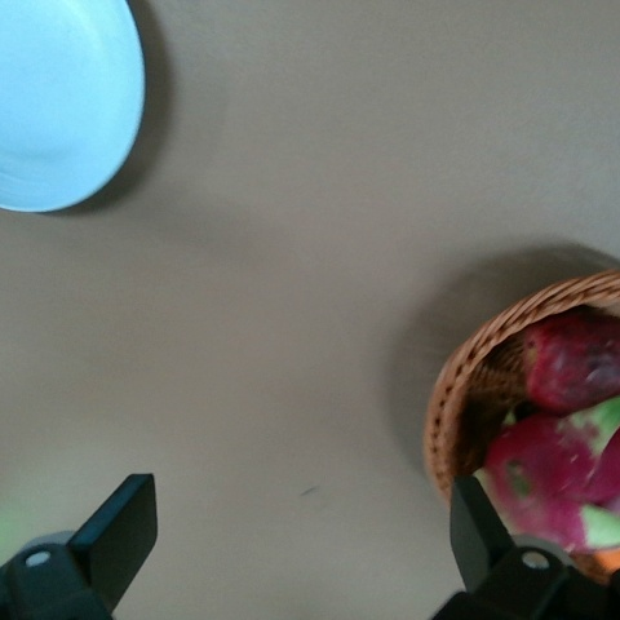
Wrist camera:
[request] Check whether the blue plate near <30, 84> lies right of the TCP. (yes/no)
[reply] No
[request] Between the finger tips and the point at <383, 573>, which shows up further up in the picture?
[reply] The finger tips are further up in the picture.
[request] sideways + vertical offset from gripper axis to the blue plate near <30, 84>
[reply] The alignment correction needed for the blue plate near <30, 84> in the end effector's frame is 20.9 cm left and 21.0 cm up.
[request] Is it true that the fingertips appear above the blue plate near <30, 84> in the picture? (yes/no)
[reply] No.
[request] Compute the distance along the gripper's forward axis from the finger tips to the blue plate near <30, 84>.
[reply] To be level with the blue plate near <30, 84>, the gripper must still advance 21.1 cm.
